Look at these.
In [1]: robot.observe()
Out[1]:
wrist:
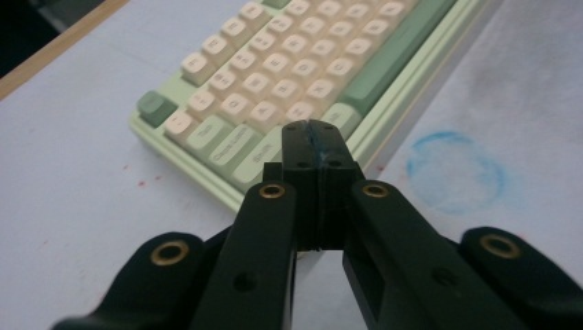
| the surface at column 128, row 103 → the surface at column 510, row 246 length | 0.312 m |
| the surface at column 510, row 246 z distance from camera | 0.062 m |
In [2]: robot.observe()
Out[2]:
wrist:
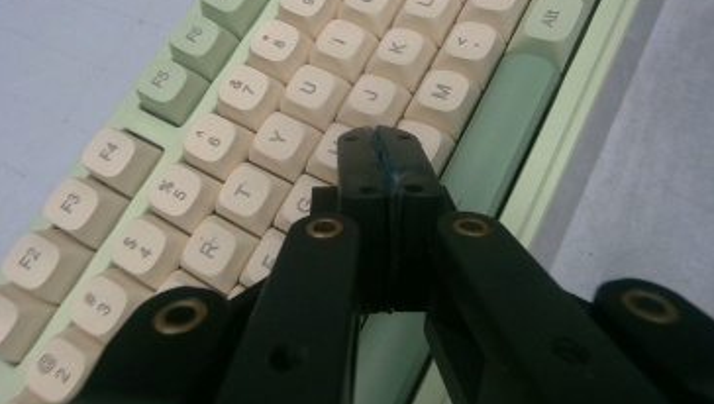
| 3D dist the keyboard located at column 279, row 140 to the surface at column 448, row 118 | 0.059 m |
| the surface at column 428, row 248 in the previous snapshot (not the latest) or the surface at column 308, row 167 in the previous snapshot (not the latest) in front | the surface at column 428, row 248 in the previous snapshot (not the latest) |
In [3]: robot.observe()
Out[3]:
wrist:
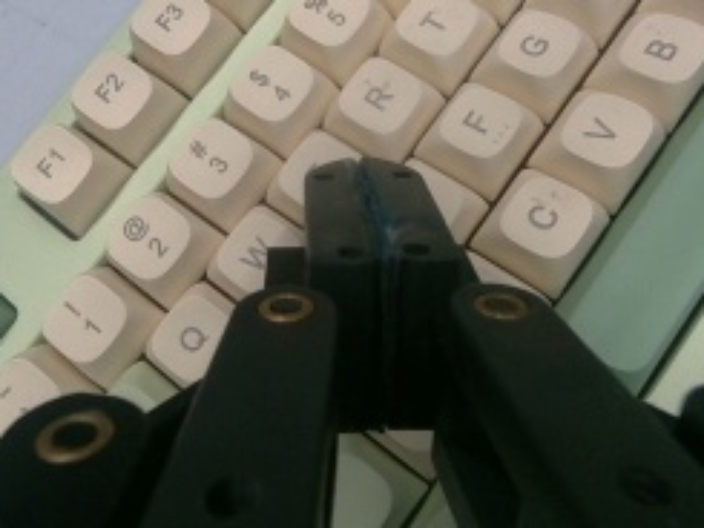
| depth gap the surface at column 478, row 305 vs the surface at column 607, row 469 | 0.025 m |
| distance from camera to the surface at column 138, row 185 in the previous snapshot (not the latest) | 0.152 m |
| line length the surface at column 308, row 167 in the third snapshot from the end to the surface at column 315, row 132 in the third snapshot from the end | 0.029 m |
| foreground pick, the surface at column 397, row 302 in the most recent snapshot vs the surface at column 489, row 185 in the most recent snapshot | the surface at column 397, row 302 in the most recent snapshot |
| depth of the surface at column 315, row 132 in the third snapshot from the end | 0.117 m |
